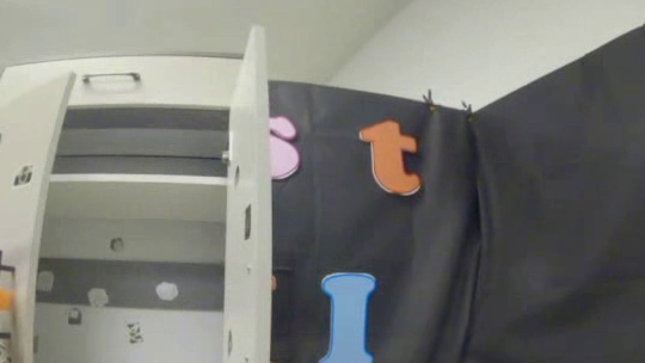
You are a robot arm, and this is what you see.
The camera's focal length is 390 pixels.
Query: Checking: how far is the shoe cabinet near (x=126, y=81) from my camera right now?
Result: The depth is 662 millimetres.
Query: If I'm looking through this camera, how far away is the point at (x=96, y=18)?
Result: 1983 millimetres from the camera.
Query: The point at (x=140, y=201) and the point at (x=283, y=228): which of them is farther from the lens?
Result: The point at (x=283, y=228) is more distant.
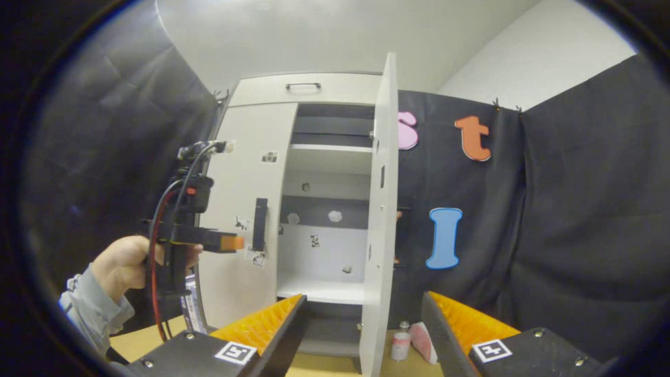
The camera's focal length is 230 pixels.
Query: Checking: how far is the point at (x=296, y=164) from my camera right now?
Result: The depth is 810 millimetres.
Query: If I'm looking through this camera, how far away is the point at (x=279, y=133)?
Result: 602 millimetres from the camera.
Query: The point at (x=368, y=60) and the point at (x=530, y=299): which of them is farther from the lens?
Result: The point at (x=368, y=60) is more distant.
